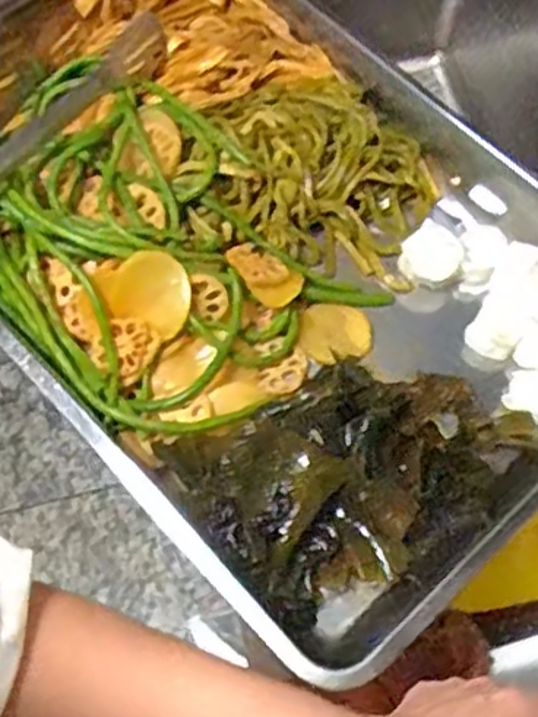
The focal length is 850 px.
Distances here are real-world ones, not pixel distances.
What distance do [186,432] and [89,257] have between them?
0.17 metres

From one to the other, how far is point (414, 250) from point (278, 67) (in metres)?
0.20

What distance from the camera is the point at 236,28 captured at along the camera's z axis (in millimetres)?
772

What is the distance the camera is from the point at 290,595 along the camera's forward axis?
1.854ft

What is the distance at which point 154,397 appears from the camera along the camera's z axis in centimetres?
63.7

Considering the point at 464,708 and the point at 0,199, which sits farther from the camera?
the point at 0,199

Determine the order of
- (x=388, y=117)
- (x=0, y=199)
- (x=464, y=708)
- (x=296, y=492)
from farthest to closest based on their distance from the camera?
(x=388, y=117)
(x=0, y=199)
(x=296, y=492)
(x=464, y=708)

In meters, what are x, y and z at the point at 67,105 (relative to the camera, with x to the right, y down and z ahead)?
(-0.168, -0.211, 0.719)

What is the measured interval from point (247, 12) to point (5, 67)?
224 mm

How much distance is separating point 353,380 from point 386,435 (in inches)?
1.84

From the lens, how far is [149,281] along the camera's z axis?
63.1 cm

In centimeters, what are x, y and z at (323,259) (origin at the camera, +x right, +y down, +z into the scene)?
(4.6, -8.3, 71.1)

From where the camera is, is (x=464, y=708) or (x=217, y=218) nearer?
(x=464, y=708)

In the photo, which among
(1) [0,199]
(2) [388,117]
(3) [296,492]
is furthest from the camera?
(2) [388,117]

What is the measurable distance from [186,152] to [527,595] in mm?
468

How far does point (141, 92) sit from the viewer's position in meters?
0.72

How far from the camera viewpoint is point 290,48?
757 mm

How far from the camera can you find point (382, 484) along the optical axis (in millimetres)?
579

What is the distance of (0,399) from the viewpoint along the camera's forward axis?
1481mm

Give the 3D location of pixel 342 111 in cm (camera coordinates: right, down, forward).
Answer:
(6.2, -20.5, 71.0)

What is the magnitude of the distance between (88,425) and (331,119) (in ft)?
1.07

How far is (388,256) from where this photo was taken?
69.6 cm

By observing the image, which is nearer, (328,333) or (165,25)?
(328,333)
